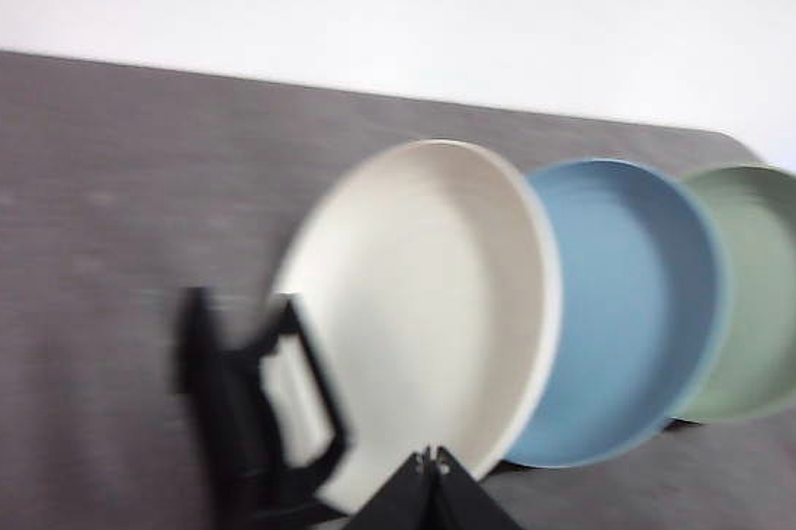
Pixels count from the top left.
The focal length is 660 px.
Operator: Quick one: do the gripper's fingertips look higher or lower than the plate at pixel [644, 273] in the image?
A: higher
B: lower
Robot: B
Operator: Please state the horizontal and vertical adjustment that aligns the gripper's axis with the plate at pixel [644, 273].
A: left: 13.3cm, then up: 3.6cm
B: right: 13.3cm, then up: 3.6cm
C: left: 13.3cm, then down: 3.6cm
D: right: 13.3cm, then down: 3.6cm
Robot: D
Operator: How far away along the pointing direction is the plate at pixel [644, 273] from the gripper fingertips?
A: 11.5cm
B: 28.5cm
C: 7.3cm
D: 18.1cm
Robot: B
